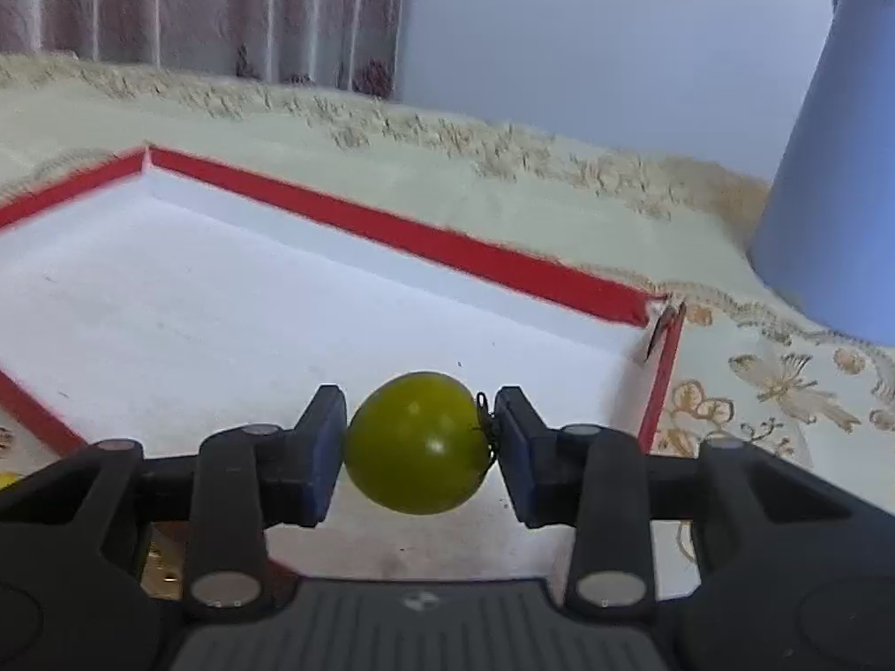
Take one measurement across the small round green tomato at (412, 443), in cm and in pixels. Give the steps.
True span ≈ 3.0 cm
Opposite edges: (392, 379), (435, 513)
Span in the image = sqrt((435 - 392)^2 + (513 - 379)^2) = 141 px
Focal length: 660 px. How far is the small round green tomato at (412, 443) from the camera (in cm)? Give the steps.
Distance from the camera = focal length * true span / span in the image = 660 * 3.0 / 141 = 14.0 cm
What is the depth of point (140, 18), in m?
0.961
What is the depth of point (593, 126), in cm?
114.2
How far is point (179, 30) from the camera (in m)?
1.004
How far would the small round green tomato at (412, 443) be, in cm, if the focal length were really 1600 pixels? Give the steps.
Distance from the camera = focal length * true span / span in the image = 1600 * 3.0 / 141 = 34.0 cm
